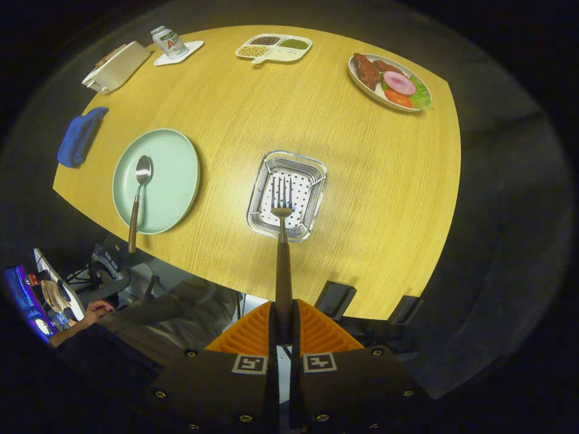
Query: distance from camera to the surface at (359, 287)? No need to be exact.
Result: 31 cm.
Query: what is distance of the pale green plate located at (172, 175) to the camera
No need to be exact.
Result: 30 cm.
Query: Is the spoon located at (138, 196) in excess of 12 cm from the lens? Return a boolean.
Result: True
Query: Check if the surface at (343, 334) is closer to camera than the surface at (205, 167). Return a boolean.
Result: True
Query: Camera distance of the surface at (189, 162)? No need to be exact.
Result: 30 cm.
Query: distance camera the surface at (341, 204)
No need to be exact.
Result: 30 cm.
